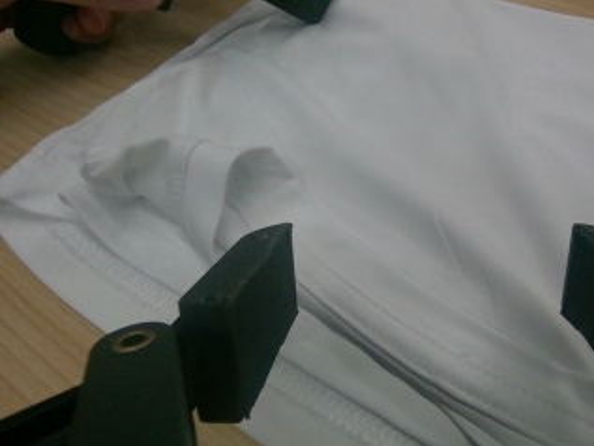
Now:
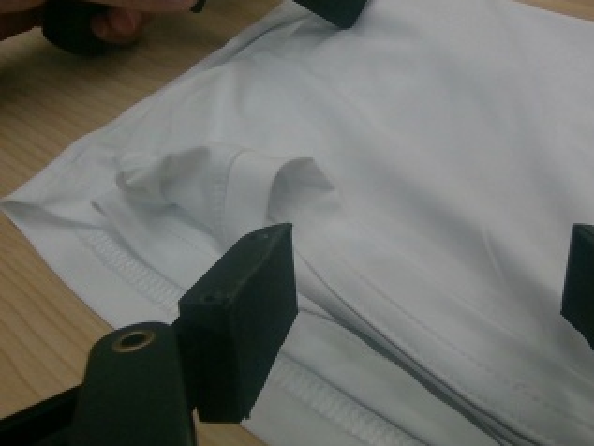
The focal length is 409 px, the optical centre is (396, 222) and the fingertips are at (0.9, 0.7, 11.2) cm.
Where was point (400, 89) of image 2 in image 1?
[362, 81]
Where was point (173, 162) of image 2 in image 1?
[135, 154]
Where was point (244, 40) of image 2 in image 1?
[213, 37]
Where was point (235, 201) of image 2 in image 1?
[194, 190]
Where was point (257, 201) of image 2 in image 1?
[215, 189]
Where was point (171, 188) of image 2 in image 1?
[136, 180]
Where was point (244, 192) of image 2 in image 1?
[202, 180]
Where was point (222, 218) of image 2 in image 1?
[183, 207]
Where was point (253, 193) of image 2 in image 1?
[211, 182]
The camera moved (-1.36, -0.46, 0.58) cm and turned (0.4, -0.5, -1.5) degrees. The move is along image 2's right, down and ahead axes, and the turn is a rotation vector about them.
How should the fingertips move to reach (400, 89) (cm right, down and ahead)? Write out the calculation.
In image 1: (362, 81)
Lens distortion: small
Corrected for the turn = (362, 81) rotated by (-0.4, 0.5, 1.5) degrees = (369, 83)
Shift in x = 369 - 400 = -31 px
Pixels from centre = 369 - 396 = -27 px
Depth = (focal length * move right - pixels from centre * move ahead) / shift = (409 * (-1.36) - (-27) * 0.58) / (-31) = (-556.24 - (-15.66)) / (-31) = -540.58 / (-31) = 17.4 cm
Right of the camera = (x - centre x) * depth / focal length = (400 - 396) * 17.4 / 409 = 0.2 cm
Down from the camera = (y - centre y) * depth / focal length = (89 - 222) * 17.4 / 409 = -5.7 cm
From the fingertips = (right, down, depth) - fingertips = (0.2, -5.7, 17.4) - (0.9, 0.7, 11.2) = (-0.7, -6.4, 6.2) cm
Between the fingers? no
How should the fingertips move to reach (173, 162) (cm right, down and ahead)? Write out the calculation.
In image 1: (135, 154)
Lens distortion: small
Corrected for the turn = (135, 154) rotated by (-0.4, 0.5, 1.5) degrees = (142, 151)
Shift in x = 142 - 173 = -31 px
Pixels from centre = 142 - 396 = -254 px
Depth = (focal length * move right - pixels from centre * move ahead) / shift = (409 * (-1.36) - (-254) * 0.58) / (-31) = (-556.24 - (-147.32)) / (-31) = -408.92 / (-31) = 13.2 cm
Right of the camera = (x - centre x) * depth / focal length = (173 - 396) * 13.2 / 409 = -7.2 cm
Down from the camera = (y - centre y) * depth / focal length = (162 - 222) * 13.2 / 409 = -1.9 cm
From the fingertips = (right, down, depth) - fingertips = (-7.2, -1.9, 13.2) - (0.9, 0.7, 11.2) = (-8.1, -2.6, 2.0) cm
Between the fingers? no
